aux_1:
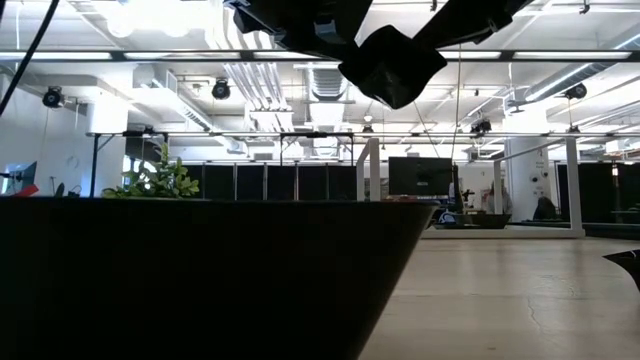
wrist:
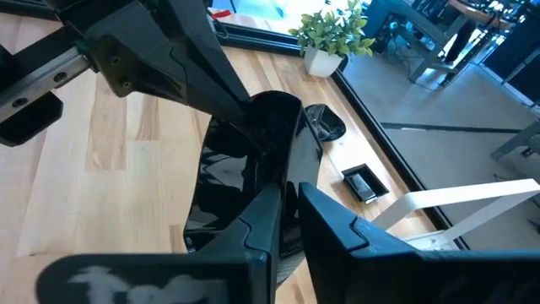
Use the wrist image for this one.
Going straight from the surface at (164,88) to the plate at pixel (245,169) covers 6.4 cm.
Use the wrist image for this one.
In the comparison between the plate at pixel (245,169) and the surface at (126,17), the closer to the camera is the surface at (126,17).
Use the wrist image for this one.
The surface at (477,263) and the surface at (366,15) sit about 383.6 cm from each other.
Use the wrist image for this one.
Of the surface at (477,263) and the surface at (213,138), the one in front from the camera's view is the surface at (477,263).
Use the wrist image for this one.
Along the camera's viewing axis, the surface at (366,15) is 330.2 cm out.
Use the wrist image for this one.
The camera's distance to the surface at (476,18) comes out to 267.7 cm.
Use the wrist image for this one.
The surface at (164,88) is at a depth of 15.5 cm.
